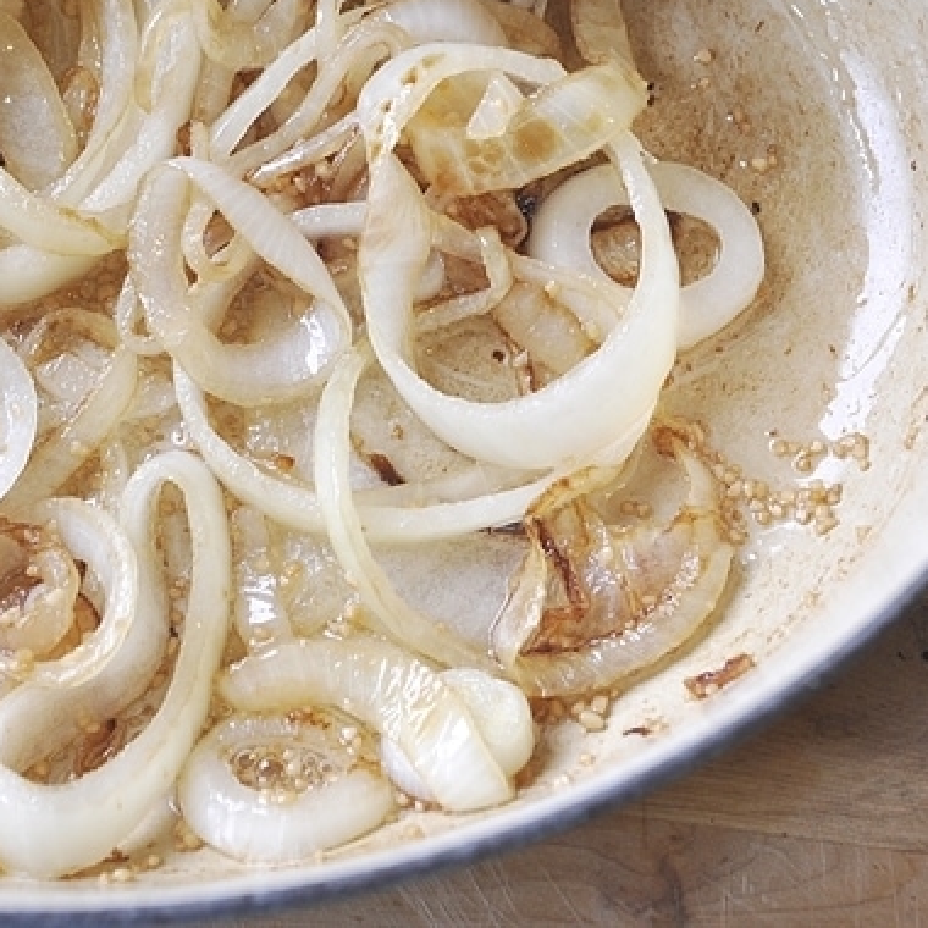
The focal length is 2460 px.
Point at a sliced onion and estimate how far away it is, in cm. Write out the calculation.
Location: (62, 711)
Endpoints: (13, 873), (223, 501)
Span in pixels = √((223 - 13)² + (873 - 501)²) = 427 px
True span ≈ 5.7 cm
Depth = focal length · true span / span in pixels = 2460 · 5.7 / 427 = 32.8 cm
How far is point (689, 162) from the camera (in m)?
0.382
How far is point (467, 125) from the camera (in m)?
0.360
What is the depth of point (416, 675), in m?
0.337
